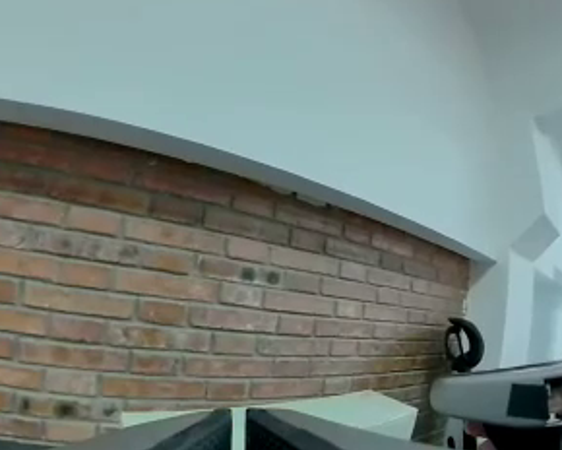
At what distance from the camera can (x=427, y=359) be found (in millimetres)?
1075

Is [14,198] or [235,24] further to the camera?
[235,24]

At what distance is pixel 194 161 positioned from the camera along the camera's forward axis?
2.094 ft

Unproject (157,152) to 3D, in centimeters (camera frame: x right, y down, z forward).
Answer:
(-26.1, -16.3, 59.6)

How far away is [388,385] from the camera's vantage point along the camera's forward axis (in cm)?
93.9

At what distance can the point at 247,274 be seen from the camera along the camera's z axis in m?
0.72

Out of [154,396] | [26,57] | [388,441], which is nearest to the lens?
[388,441]

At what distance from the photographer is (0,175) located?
45.2cm

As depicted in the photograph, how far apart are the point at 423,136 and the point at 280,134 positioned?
0.58 meters

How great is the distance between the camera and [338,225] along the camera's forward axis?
89.5 centimetres

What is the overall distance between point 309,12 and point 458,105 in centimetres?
77.9

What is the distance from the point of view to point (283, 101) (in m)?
0.68

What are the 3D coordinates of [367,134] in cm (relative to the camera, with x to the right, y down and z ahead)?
(24.1, -25.2, 81.1)

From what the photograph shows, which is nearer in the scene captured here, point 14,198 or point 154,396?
point 14,198

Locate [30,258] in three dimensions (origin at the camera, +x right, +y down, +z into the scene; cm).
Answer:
(-50.9, 5.6, 46.5)

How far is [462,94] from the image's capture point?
1.22 meters

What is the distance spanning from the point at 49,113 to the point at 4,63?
14.0 cm

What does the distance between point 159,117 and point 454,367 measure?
46.21 inches

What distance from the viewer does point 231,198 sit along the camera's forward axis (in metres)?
0.72

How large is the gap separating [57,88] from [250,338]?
2.277 feet

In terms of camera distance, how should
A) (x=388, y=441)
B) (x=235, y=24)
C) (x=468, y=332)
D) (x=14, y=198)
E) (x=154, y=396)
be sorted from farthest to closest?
(x=468, y=332), (x=235, y=24), (x=154, y=396), (x=14, y=198), (x=388, y=441)

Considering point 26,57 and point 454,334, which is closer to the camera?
point 26,57

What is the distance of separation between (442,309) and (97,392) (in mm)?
1277
